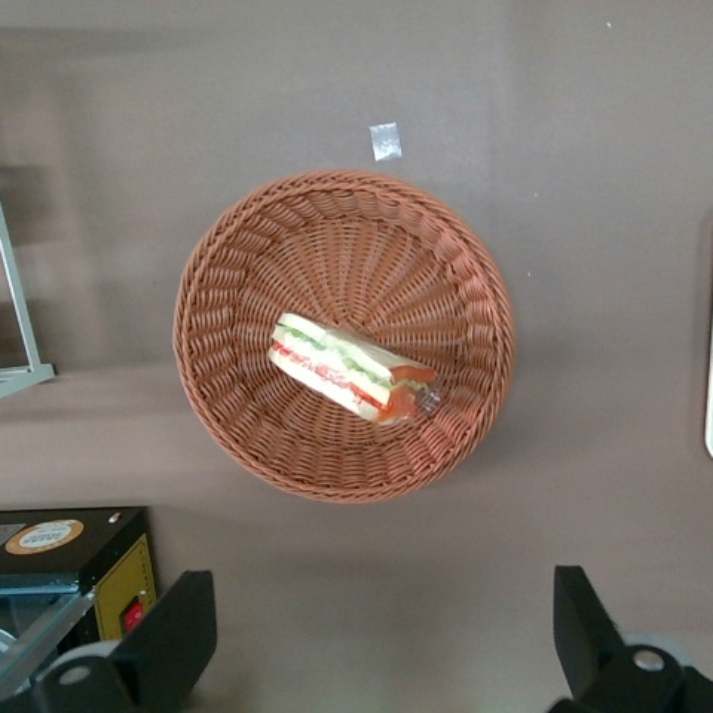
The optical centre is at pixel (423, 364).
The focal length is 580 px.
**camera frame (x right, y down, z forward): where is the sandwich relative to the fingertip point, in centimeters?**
[-4.6, -4.8, 29.3]

